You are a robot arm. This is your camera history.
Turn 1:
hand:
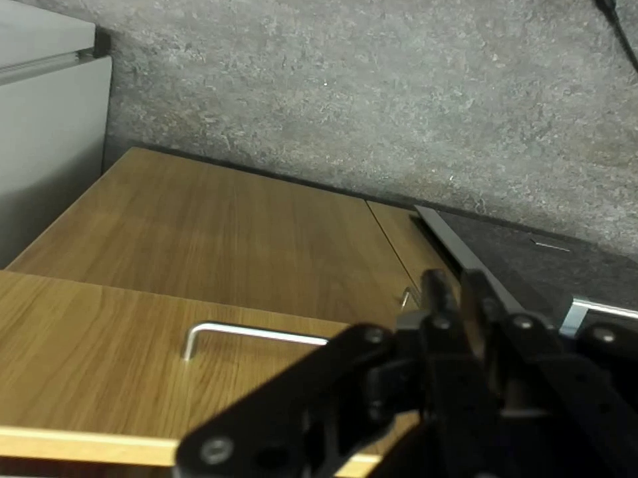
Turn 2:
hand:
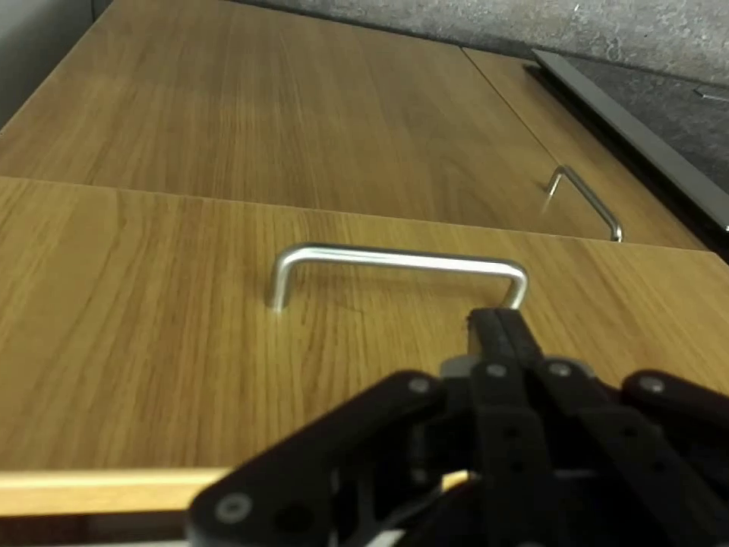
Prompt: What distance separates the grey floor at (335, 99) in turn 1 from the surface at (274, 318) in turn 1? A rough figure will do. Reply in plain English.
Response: The distance from the grey floor at (335, 99) in turn 1 to the surface at (274, 318) in turn 1 is 28 inches.

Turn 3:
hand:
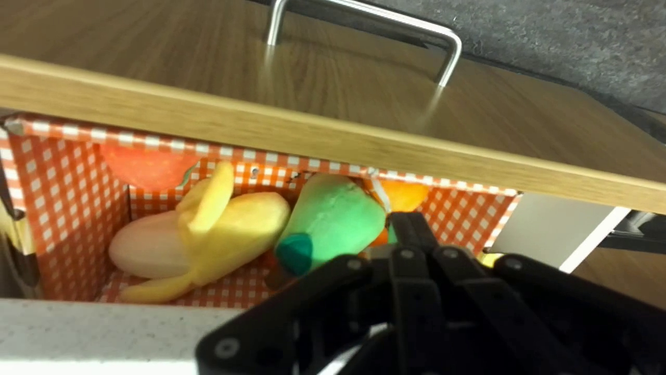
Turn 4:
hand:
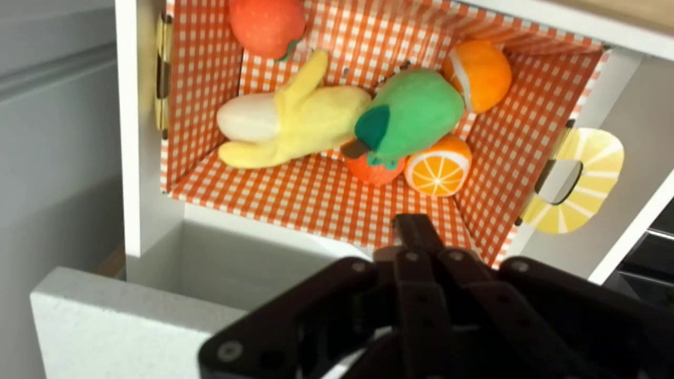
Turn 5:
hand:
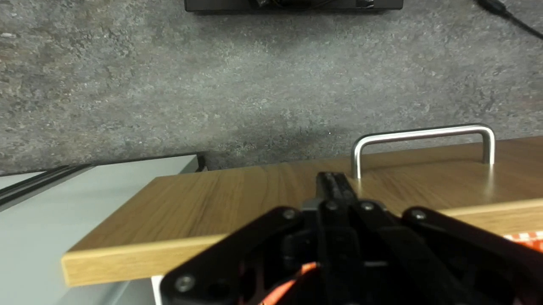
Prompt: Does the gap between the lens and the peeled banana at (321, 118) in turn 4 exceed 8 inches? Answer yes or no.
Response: Yes

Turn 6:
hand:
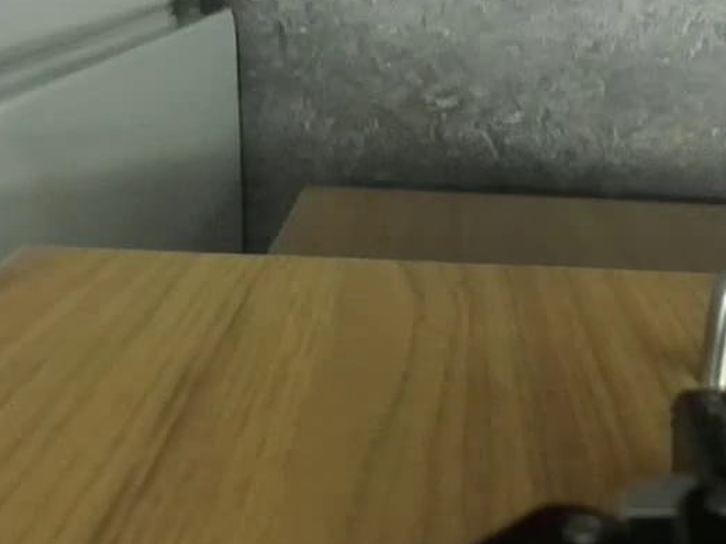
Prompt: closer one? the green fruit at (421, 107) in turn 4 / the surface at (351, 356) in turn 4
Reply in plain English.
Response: In the depth comparison of the green fruit at (421, 107) in turn 4 and the surface at (351, 356) in turn 4, the closer one is the surface at (351, 356) in turn 4.

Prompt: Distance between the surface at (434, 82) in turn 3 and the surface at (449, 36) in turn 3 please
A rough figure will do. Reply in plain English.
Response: In the real scene, the surface at (434, 82) in turn 3 and the surface at (449, 36) in turn 3 are separated by 1 inch, point to point.

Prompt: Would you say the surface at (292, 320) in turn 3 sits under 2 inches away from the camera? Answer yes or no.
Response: No

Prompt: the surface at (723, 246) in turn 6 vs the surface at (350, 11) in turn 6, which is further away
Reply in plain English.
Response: Checking the surface at (723, 246) in turn 6 against the surface at (350, 11) in turn 6, the farther from the camera turns out to be the surface at (350, 11) in turn 6.

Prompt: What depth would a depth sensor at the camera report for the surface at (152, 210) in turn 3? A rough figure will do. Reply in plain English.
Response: The camera is separated from the surface at (152, 210) in turn 3 by 12 inches.

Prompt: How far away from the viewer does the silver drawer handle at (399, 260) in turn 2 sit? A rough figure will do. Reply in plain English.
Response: The z-distance from the camera to the silver drawer handle at (399, 260) in turn 2 is 9 inches.

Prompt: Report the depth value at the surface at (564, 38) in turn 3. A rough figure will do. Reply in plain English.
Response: The surface at (564, 38) in turn 3 sits 40 inches from the camera.

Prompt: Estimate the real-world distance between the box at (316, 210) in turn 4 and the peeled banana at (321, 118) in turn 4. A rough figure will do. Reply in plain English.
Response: The straight-line distance between the box at (316, 210) in turn 4 and the peeled banana at (321, 118) in turn 4 is 3 inches.

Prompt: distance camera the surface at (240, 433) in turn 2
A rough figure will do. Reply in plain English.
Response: The surface at (240, 433) in turn 2 lies at roughly 7 inches from the camera.

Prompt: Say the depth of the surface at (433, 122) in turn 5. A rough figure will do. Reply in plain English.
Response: The z-distance from the camera to the surface at (433, 122) in turn 5 is 39 inches.

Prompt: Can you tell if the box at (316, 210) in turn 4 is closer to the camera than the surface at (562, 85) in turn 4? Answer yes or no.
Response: No

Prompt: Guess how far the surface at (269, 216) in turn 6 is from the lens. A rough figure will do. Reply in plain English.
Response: The surface at (269, 216) in turn 6 has a depth from the camera of 41 inches.

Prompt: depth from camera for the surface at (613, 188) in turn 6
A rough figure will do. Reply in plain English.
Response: From where the picture was taken, the surface at (613, 188) in turn 6 is about 39 inches away.

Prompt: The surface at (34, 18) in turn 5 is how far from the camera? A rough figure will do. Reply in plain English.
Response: Seen from the camera, the surface at (34, 18) in turn 5 lies at a depth of 37 inches.

